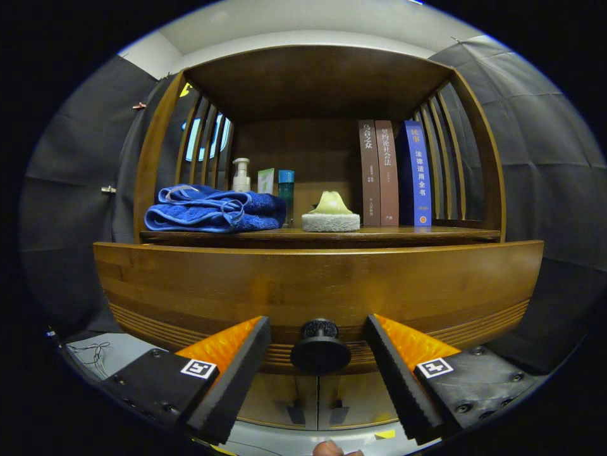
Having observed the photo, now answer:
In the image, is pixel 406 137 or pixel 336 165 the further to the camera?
pixel 336 165

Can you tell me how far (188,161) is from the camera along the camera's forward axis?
36.8 cm

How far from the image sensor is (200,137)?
38.2 cm

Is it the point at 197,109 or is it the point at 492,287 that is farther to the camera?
the point at 197,109

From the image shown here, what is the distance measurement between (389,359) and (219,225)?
221 mm

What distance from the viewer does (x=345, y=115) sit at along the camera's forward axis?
52.2 cm

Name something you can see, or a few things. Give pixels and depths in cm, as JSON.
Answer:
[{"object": "bench", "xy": [322, 237], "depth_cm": 21.7}]

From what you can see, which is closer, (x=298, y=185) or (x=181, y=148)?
(x=181, y=148)

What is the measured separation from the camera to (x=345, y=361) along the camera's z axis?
98mm

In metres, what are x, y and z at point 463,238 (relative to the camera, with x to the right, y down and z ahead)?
(0.201, 0.013, 0.206)

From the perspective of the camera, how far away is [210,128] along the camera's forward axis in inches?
16.50

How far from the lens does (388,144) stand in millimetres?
384

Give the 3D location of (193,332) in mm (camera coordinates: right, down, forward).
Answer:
(-96, 100, 137)

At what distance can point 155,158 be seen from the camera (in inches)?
10.09

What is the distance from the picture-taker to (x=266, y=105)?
465 millimetres

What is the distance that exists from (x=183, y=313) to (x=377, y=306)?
155 mm

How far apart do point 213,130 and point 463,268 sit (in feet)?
1.856

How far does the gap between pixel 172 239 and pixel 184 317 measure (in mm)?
142
